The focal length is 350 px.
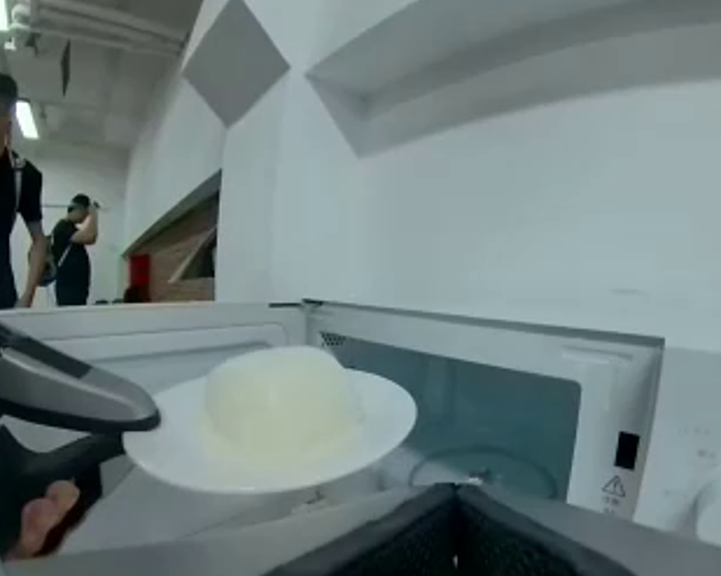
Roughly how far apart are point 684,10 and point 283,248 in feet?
2.506

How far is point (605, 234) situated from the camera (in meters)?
0.378

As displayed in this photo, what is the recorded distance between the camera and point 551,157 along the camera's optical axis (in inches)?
17.31

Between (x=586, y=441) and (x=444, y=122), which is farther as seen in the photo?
(x=444, y=122)

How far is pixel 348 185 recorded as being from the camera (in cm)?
78.1

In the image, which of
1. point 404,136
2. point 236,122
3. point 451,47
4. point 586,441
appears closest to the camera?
point 586,441

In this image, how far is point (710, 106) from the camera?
264 mm

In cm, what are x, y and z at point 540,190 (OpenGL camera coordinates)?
(25.1, 14.7, -45.4)

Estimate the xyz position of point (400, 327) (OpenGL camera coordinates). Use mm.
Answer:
(31, -31, -279)

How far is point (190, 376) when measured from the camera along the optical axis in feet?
1.024

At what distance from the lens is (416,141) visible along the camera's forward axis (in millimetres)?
654

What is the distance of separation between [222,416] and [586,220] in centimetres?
45.6

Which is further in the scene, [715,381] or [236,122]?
[236,122]

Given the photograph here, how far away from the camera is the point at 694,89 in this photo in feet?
0.913

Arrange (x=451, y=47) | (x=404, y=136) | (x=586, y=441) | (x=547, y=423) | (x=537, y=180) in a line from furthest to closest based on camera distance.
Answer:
(x=404, y=136)
(x=451, y=47)
(x=537, y=180)
(x=547, y=423)
(x=586, y=441)

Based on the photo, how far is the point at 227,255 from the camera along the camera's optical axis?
908 millimetres

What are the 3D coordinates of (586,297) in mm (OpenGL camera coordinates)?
(293, -10, -397)

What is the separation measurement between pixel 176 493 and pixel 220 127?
4.133ft

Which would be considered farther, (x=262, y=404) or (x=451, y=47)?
(x=451, y=47)

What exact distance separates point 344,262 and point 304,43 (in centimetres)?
47.8

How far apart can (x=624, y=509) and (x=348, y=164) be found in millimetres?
773

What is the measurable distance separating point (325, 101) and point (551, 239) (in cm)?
56.2

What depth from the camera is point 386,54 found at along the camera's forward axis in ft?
2.002
